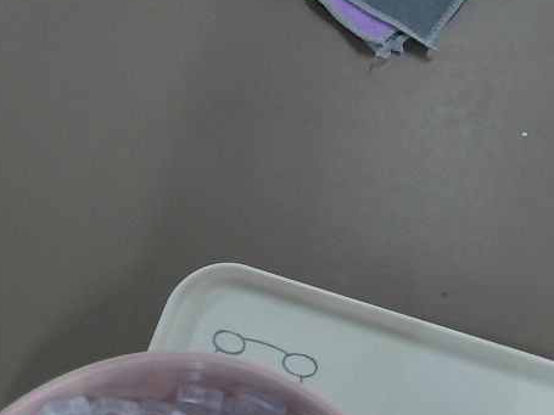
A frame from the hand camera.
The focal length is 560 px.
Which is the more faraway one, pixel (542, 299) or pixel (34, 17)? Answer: Pixel (34, 17) is the farther one.
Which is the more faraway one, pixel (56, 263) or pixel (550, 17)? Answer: Pixel (550, 17) is the farther one.
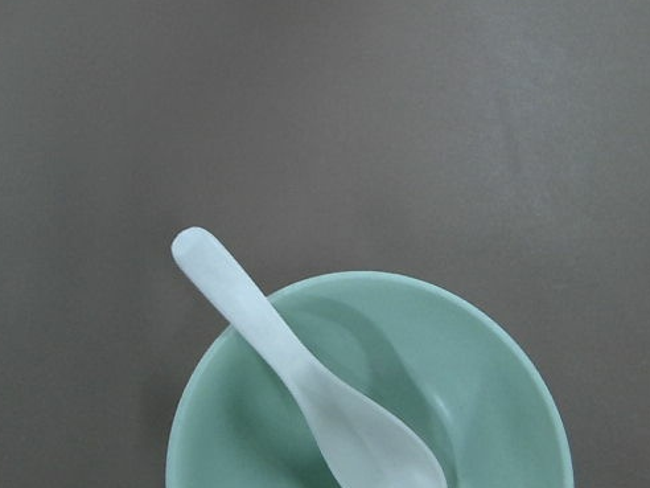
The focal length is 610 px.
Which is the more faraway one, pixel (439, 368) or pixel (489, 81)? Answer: Pixel (489, 81) is the farther one.
